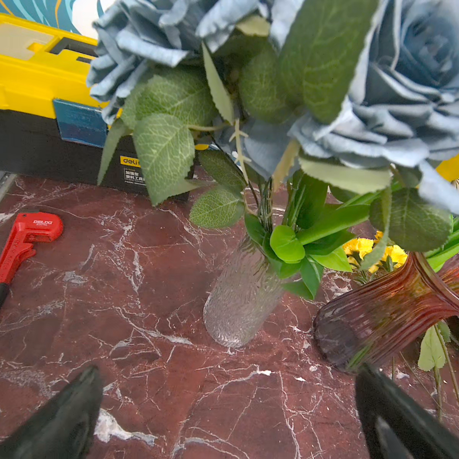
**How far is the red wrench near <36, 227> displaced sideways from the gripper fingers?
(A) right 28 centimetres
(B) left 28 centimetres**
B

**Sideways distance, fingertips to the amber ribbed vase near <373, 321>?
(A) left 18 centimetres
(B) right 18 centimetres**
B

**How much more must the gripper move forward for its fingers to be level with the amber ribbed vase near <373, 321>?
(A) 18 centimetres
(B) 10 centimetres**
A

**Please estimate how far the red wrench lies ahead of the gripper tips along its pointing axis.
(A) 27 centimetres
(B) 14 centimetres**
A

